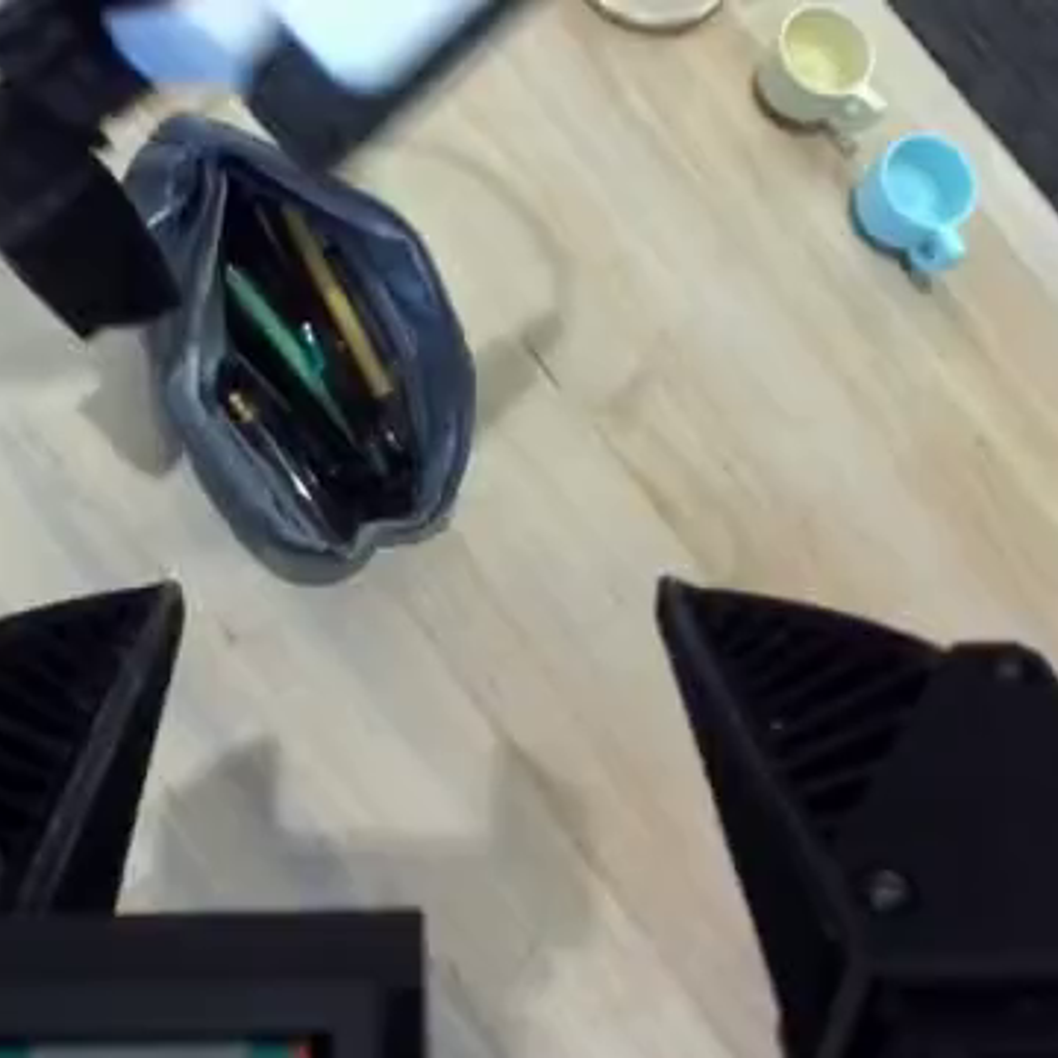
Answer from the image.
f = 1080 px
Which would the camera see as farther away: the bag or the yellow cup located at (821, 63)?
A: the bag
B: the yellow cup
B

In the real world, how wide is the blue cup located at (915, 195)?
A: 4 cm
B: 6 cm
B

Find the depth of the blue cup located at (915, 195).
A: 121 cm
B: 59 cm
B

